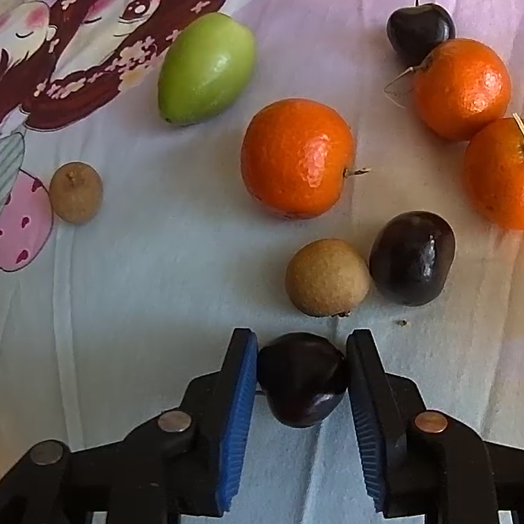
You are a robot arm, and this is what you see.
**Question:** Using the dark cherry as the anchor, which vertical direction in the image is the longan? Answer up or down.
**Answer:** Up.

**Question:** Is the longan slimmer than 0.04 m?
**Answer:** Yes.

